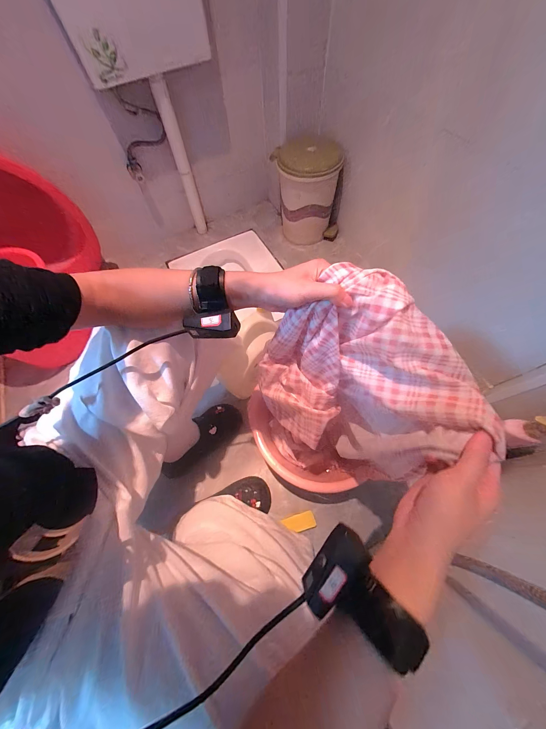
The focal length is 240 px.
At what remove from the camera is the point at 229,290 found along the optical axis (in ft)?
0.979

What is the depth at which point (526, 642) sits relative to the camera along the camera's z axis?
0.806ft

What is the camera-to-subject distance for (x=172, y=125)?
83.6 cm

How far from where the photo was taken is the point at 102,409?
0.354m

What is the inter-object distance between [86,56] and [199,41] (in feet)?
1.003

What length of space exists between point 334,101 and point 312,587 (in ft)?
4.189

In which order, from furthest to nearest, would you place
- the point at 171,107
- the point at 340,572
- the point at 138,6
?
the point at 171,107, the point at 138,6, the point at 340,572

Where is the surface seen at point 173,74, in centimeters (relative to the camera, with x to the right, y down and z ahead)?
(-28.1, -82.3, 67.4)

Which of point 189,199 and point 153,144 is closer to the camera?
point 153,144

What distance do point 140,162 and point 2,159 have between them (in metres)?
0.386

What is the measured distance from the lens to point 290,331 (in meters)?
0.328

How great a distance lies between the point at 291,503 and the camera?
2.164ft

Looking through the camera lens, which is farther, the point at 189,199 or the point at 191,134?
the point at 189,199

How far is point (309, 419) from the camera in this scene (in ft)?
1.367

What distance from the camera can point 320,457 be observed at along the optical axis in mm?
648

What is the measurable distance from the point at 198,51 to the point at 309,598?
44.15 inches

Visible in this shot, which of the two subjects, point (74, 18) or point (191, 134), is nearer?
point (74, 18)

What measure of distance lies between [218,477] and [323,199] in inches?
41.11

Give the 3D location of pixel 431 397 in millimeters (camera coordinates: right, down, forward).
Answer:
(185, 39, 275)

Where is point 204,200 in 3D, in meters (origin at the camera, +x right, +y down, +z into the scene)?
(-0.335, -0.807, 1.167)

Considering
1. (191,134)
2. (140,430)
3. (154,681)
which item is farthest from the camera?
(191,134)

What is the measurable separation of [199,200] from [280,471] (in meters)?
1.169

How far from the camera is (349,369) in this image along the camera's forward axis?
13.07 inches
